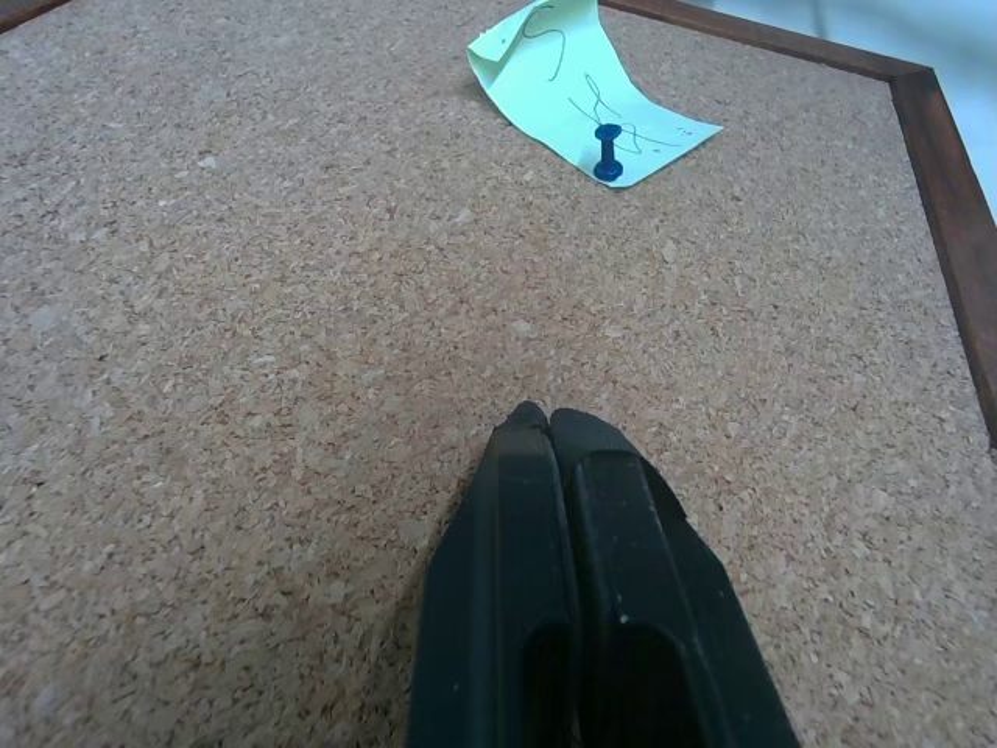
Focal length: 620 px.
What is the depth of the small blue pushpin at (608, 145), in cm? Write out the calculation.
Actual size ~ 1.4 cm
Opposite edges: (608, 123), (608, 181)
Size in pixels = 181 - 123 = 58 px
Distance from the camera = focal length * actual size / size in pixels = 620 * 1.4 / 58 = 15.0 cm
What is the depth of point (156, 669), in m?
0.077
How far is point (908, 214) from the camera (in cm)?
17.1
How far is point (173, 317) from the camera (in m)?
0.112
